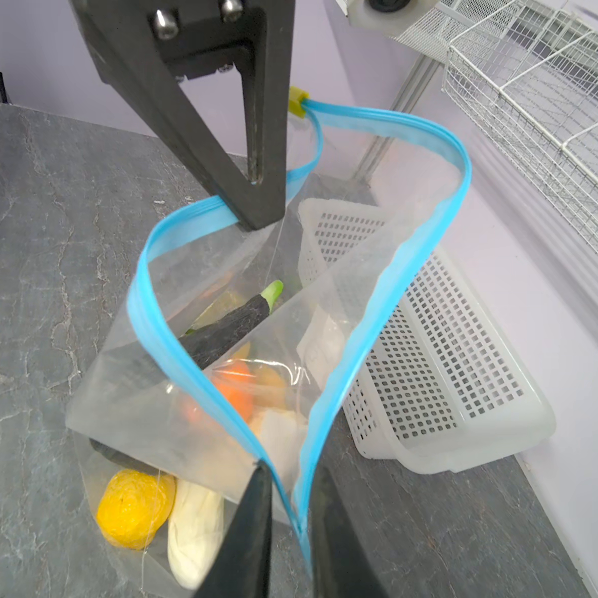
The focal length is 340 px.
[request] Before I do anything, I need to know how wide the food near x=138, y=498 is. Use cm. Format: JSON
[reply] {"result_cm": 5.1}
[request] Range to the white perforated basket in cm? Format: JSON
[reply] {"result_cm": 48.8}
